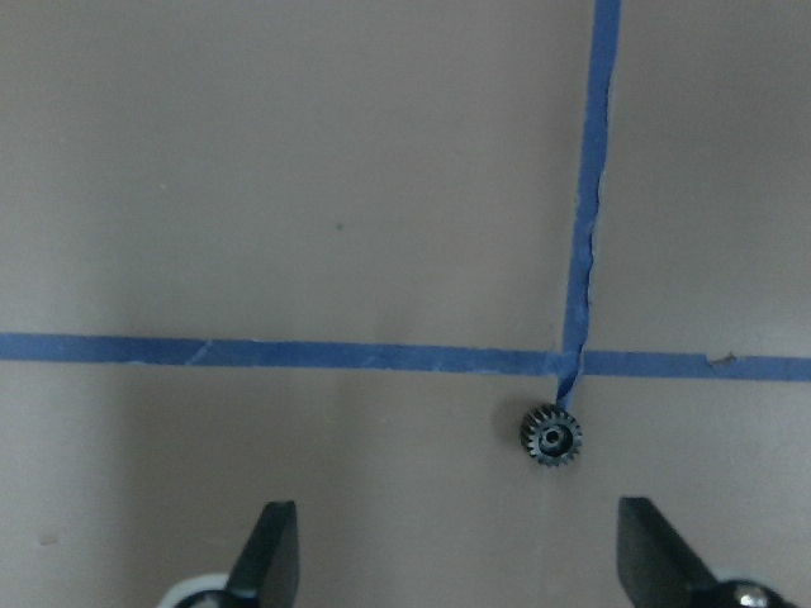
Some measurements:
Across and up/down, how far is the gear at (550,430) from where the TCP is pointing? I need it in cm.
right 4.0 centimeters / up 0.4 centimeters
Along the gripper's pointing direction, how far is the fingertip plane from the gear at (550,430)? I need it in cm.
approx. 6.2 centimeters
